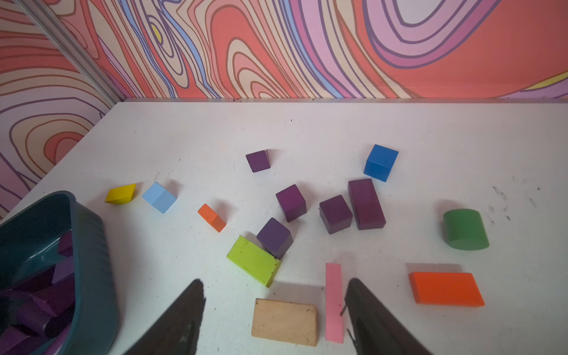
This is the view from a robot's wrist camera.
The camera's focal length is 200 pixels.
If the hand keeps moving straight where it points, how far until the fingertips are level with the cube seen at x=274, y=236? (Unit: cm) 12 cm.
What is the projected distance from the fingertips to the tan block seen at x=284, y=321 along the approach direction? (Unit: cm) 5 cm.
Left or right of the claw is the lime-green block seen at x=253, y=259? Left.
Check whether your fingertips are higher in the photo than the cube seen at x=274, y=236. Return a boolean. False.
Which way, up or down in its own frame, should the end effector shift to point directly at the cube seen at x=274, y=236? Down.
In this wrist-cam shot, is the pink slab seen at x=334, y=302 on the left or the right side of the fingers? Right.
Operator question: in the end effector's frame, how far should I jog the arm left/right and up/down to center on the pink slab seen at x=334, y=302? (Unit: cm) 6 cm to the right; 10 cm down.
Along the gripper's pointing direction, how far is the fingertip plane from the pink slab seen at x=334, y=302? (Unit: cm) 6 cm.
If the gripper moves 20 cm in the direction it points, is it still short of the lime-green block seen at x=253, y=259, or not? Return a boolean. False
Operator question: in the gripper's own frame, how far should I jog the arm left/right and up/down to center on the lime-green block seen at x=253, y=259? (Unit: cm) 3 cm to the left; 10 cm down.
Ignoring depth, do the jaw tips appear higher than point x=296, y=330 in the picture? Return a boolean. True.
